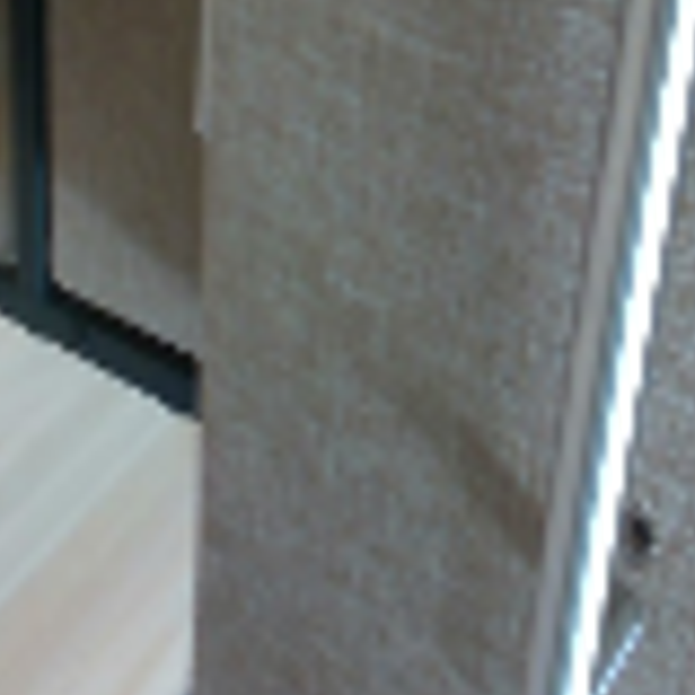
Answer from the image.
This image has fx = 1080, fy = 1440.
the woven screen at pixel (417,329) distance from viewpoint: 21.7 cm
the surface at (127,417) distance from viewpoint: 66.5 cm
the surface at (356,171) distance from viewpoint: 21.4 cm
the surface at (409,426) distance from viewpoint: 22.6 cm
